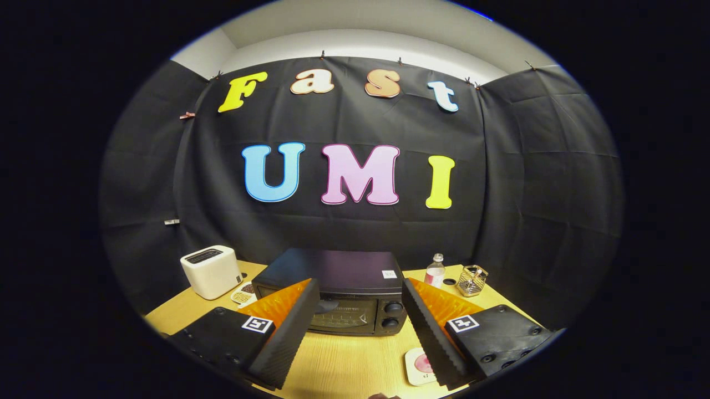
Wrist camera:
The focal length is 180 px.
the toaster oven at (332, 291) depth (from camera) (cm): 31.0
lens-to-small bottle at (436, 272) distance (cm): 49.1
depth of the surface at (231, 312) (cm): 6.1
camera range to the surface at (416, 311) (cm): 9.2
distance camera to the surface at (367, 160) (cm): 83.4
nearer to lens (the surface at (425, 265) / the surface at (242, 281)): surface at (242, 281)
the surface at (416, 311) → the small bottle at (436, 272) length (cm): 47.2
